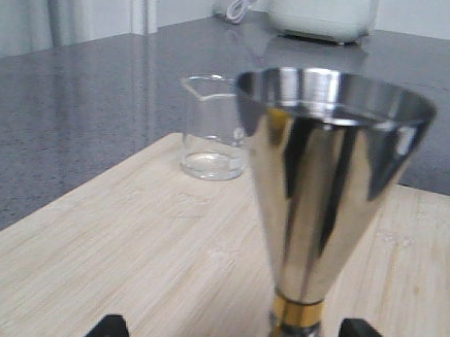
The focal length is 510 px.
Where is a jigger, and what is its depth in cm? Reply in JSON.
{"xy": [328, 187], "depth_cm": 11.1}
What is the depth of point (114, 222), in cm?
28.4
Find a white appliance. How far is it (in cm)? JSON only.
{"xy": [323, 5], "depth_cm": 96.7}
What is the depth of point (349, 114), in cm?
13.4
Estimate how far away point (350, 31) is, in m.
0.975
